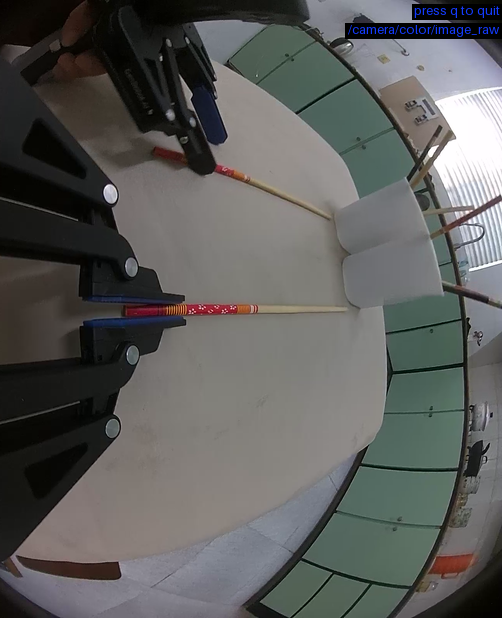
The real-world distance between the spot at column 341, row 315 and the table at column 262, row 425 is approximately 159 mm.
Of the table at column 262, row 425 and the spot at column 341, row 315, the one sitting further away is the spot at column 341, row 315.
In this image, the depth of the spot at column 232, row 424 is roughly 136 mm.
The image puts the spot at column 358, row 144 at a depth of 1124 mm.
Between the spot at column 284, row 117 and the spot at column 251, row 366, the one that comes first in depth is the spot at column 251, row 366.
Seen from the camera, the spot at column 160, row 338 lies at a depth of 99 mm.
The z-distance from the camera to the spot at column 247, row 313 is 159 mm.
